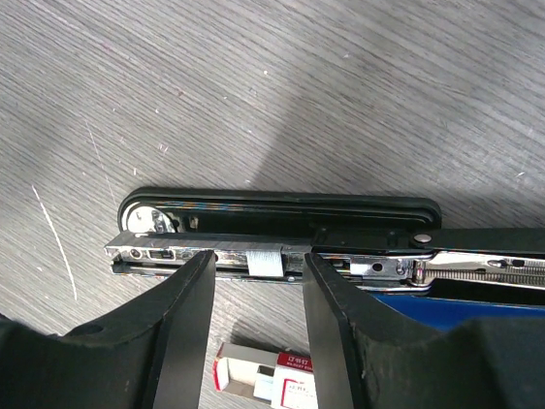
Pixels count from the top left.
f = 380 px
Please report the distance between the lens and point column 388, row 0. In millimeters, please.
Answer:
136 millimeters
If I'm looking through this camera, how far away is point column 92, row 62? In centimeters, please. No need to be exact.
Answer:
18 centimeters
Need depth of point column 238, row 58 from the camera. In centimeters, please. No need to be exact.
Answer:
16 centimeters
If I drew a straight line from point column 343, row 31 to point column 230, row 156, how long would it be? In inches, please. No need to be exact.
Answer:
3 inches
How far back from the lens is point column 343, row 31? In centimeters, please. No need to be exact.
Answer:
14 centimeters
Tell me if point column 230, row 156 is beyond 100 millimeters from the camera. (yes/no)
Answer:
Yes
